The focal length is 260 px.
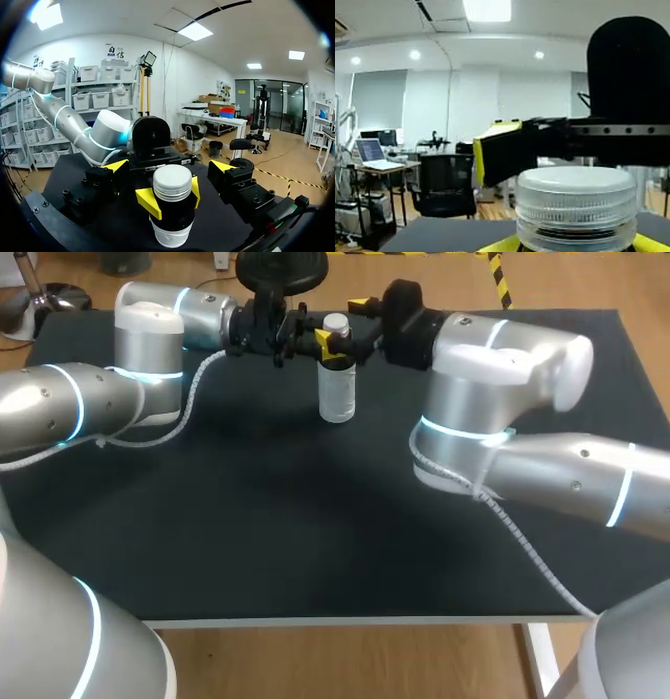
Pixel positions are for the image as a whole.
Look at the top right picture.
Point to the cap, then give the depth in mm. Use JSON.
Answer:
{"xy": [576, 206], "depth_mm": 63}

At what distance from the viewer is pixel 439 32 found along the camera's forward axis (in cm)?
331.8

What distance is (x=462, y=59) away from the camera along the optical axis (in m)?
4.208

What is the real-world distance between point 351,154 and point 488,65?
285.6 cm

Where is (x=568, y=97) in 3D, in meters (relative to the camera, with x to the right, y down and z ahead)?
(1.170, -0.511, 4.435)

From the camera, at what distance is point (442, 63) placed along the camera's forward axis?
173.00 inches

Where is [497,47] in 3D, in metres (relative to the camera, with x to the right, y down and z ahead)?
(-0.107, -1.152, 3.657)

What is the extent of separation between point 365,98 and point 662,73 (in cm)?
546.2

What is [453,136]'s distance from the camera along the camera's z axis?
177.45 inches

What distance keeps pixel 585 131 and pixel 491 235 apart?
43.5 centimetres

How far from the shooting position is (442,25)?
312.1 cm

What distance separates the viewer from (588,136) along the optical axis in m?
0.187

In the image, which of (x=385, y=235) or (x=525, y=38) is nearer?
(x=385, y=235)

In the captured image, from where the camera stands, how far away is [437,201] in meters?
1.921

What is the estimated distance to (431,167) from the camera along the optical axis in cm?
186.7

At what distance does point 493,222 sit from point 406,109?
14.686 feet

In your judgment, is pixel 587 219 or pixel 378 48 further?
pixel 378 48

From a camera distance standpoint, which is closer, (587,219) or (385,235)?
(587,219)
